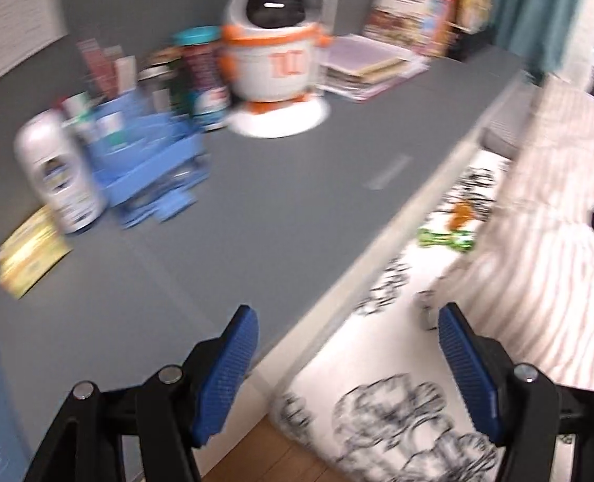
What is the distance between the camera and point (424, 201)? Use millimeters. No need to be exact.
469
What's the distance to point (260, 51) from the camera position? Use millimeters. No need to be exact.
415
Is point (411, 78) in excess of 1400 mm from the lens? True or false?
False.
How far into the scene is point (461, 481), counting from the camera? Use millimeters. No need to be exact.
262
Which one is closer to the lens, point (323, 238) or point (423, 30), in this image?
point (323, 238)
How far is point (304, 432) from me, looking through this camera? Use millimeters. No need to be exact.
358
